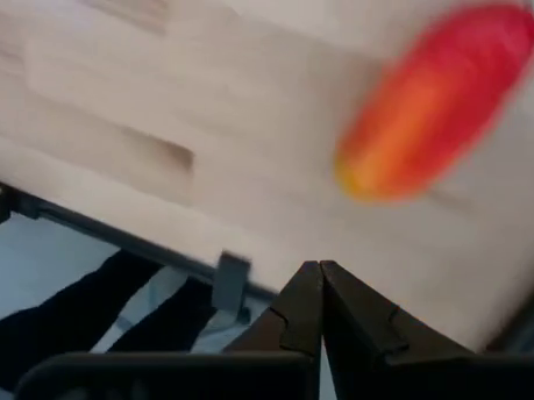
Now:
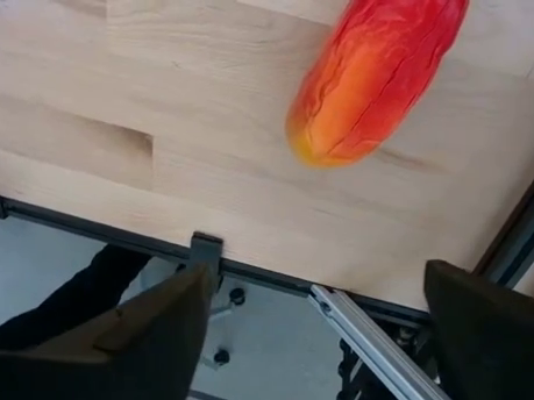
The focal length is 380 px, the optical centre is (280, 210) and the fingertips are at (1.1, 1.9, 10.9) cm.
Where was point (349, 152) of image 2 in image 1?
[396, 187]
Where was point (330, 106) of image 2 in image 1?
[387, 139]
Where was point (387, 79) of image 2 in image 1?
[448, 118]
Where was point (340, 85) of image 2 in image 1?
[400, 119]
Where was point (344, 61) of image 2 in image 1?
[409, 96]
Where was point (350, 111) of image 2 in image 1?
[408, 145]
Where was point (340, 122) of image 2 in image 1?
[394, 156]
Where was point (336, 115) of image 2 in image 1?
[391, 149]
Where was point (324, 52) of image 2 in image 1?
[383, 88]
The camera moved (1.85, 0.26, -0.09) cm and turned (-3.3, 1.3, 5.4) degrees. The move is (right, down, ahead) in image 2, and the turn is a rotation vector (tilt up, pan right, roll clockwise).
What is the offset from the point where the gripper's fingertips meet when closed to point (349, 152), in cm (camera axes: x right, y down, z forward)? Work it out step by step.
In image 1: (396, 187)
Lens distortion: small
With the camera's turn undone = (396, 187) rotated by (3.3, -1.3, -5.4) degrees = (384, 155)
Shift in x = 384 − 349 = 35 px
Pixels from centre = 384 − 280 = 104 px
Depth = (focal length × move right − pixels from centre × move ahead) ÷ shift = (380 × 1.85 − 104 × (-0.09)) ÷ 35 = (703 − (-9.36)) ÷ 35 = 712.36 ÷ 35 = 20.4 cm
Right of the camera = (x − centre x) × depth ÷ focal length = (349 − 280) × 20.4 ÷ 380 = 3.7 cm
Down from the camera = (y − centre y) × depth ÷ focal length = (152 − 210) × 20.4 ÷ 380 = -3.1 cm
From the fingertips = (right, down, depth) − fingertips = (3.7, -3.1, 20.4) − (1.1, 1.9, 10.9) = (2.6, -5.0, 9.5) cm
Between the fingers? no
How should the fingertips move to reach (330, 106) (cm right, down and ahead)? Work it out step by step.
In image 1: (387, 139)
Lens distortion: small
With the camera's turn undone = (387, 139) rotated by (3.3, -1.3, -5.4) degrees = (371, 107)
Shift in x = 371 − 330 = 41 px
Pixels from centre = 371 − 280 = 91 px
Depth = (focal length × move right − pixels from centre × move ahead) ÷ shift = (380 × 1.85 − 91 × (-0.09)) ÷ 41 = (703 − (-8.19)) ÷ 41 = 711.19 ÷ 41 = 17.3 cm
Right of the camera = (x − centre x) × depth ÷ focal length = (330 − 280) × 17.3 ÷ 380 = 2.3 cm
Down from the camera = (y − centre y) × depth ÷ focal length = (106 − 210) × 17.3 ÷ 380 = -4.7 cm
From the fingertips = (right, down, depth) − fingertips = (2.3, -4.7, 17.3) − (1.1, 1.9, 10.9) = (1.2, -6.6, 6.4) cm
Between the fingers? no
